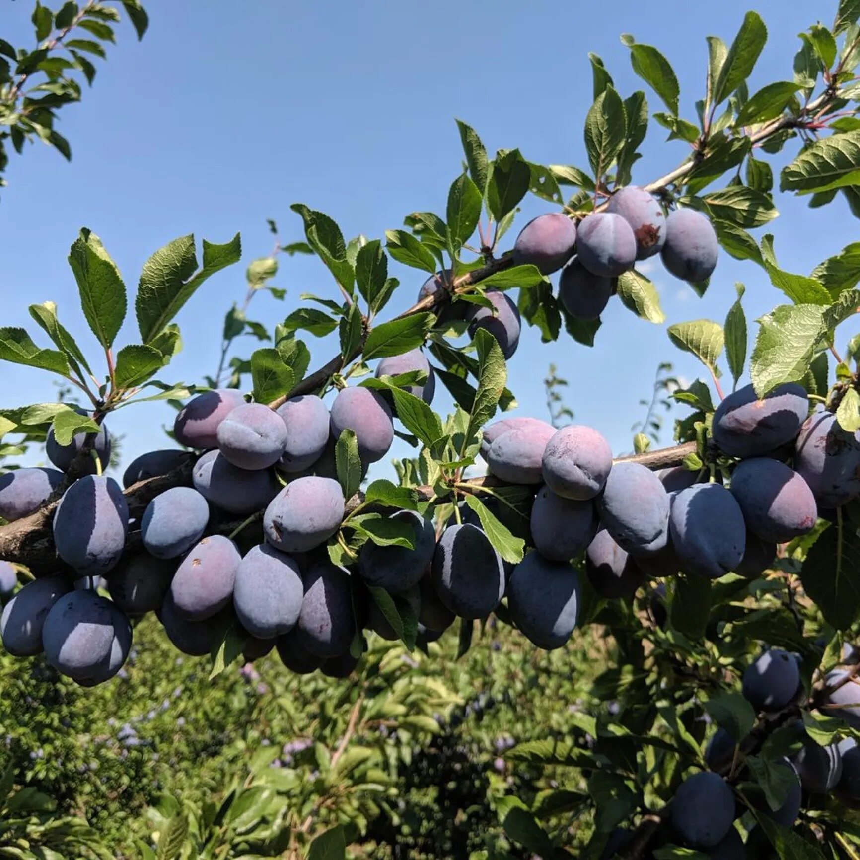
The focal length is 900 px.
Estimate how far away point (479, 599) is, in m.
0.401
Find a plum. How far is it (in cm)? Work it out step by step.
Location: (544, 600)
Endpoints: (537, 552), (552, 649)
Size in the image = sqrt((552 - 537)^2 + (649 - 552)^2) = 98 px
True size: about 4.5 cm
Distance = focal length * true size / size in the image = 900 * 4.5 / 98 = 41.3 cm
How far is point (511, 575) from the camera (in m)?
0.428
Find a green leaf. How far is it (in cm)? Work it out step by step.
Location: (98, 286)
Endpoints: (83, 229), (112, 344)
Size in the image = sqrt((112 - 83)^2 + (344 - 229)^2) = 119 px
True size: about 5.4 cm
Distance = focal length * true size / size in the image = 900 * 5.4 / 119 = 40.8 cm
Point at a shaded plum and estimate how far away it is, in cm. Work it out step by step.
Location: (91, 525)
Endpoints: (85, 574), (96, 475)
Size in the image = sqrt((96 - 85)^2 + (574 - 475)^2) = 100 px
True size: about 4.4 cm
Distance = focal length * true size / size in the image = 900 * 4.4 / 100 = 39.6 cm
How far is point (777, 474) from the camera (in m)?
0.388
